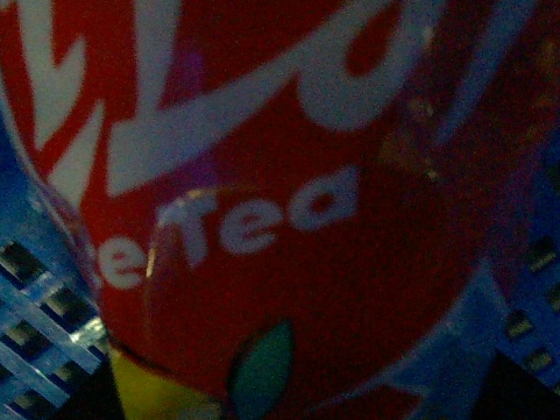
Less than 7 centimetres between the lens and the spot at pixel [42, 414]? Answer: No.
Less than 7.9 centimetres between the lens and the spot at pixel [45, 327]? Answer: No.
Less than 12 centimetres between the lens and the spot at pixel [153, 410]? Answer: Yes.
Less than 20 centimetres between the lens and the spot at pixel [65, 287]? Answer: Yes.
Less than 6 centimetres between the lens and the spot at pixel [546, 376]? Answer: No.
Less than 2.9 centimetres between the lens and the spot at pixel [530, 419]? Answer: No.
